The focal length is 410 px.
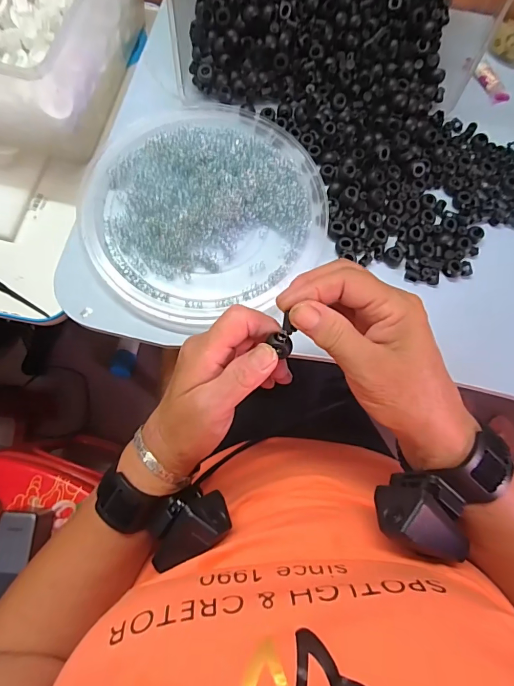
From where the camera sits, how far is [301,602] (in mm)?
207

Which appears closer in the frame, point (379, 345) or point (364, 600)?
point (364, 600)

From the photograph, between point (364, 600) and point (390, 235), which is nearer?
point (364, 600)

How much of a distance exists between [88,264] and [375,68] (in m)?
0.37

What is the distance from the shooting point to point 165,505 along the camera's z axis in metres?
0.29

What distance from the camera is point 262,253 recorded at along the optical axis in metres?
0.40

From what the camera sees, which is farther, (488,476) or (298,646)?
(488,476)

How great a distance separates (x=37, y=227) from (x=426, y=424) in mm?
474

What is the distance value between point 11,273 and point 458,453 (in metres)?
0.48

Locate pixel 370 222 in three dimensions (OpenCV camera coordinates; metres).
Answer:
(0.116, -0.123, 0.415)

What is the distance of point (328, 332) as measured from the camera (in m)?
0.24

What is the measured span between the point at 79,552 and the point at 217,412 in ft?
0.50

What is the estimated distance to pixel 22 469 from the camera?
609 millimetres

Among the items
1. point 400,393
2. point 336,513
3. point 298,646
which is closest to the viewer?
point 298,646

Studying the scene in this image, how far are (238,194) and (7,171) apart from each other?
31.6 cm

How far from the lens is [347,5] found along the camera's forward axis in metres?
0.43

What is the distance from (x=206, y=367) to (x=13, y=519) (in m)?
0.49

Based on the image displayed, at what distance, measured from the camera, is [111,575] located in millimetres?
288

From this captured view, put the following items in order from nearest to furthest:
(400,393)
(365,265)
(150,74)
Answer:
1. (400,393)
2. (365,265)
3. (150,74)

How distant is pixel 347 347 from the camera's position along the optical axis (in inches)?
9.45

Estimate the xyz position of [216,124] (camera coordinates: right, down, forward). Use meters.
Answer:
(-0.044, -0.234, 0.434)

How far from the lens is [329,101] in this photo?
1.453ft

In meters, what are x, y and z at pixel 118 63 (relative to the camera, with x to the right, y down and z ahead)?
(-0.175, -0.351, 0.507)
